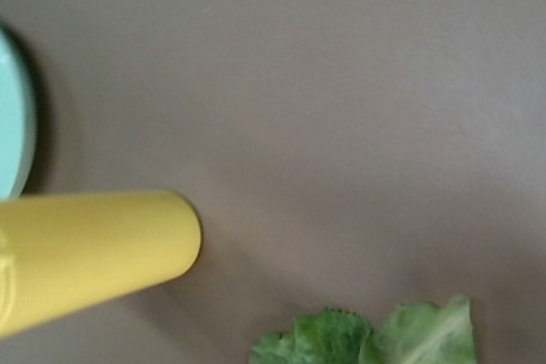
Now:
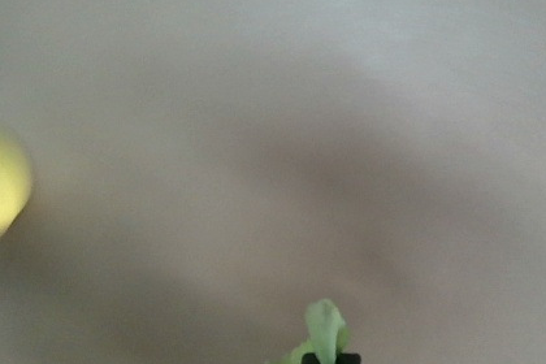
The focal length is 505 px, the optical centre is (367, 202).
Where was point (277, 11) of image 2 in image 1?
[405, 94]
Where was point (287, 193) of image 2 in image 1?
[410, 255]
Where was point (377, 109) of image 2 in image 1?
[494, 177]
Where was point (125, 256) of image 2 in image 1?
[267, 308]
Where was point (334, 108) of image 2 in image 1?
[454, 176]
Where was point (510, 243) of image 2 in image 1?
out of view
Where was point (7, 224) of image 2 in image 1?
[181, 274]
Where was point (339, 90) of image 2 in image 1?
[459, 160]
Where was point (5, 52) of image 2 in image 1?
[197, 138]
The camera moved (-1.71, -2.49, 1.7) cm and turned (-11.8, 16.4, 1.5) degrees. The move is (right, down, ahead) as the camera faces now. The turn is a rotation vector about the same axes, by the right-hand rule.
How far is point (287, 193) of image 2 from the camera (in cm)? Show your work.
Same point in image 1: (410, 255)
Lens distortion: small
Without the rotation = (410, 255) rotated by (11.8, -16.4, -1.5) degrees = (263, 151)
Parallax in y = 151 - 193 = -42 px
Pixels from centre = 151 - 202 = -51 px
Depth = (focal length * move down - pixels from centre * move ahead) / parallax = (505 * (-2.49) - (-51) * 1.7) / (-42) = (-1257.45 - (-86.7)) / (-42) = -1170.75 / (-42) = 27.9 cm
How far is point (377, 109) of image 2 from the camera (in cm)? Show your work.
Same point in image 1: (494, 177)
Lens distortion: small
Without the rotation = (494, 177) rotated by (11.8, -16.4, -1.5) degrees = (346, 70)
Parallax in y = 70 - 109 = -39 px
Pixels from centre = 70 - 202 = -132 px
Depth = (focal length * move down - pixels from centre * move ahead) / parallax = (505 * (-2.49) - (-132) * 1.7) / (-39) = (-1257.45 - (-224.4)) / (-39) = -1033.05 / (-39) = 26.5 cm
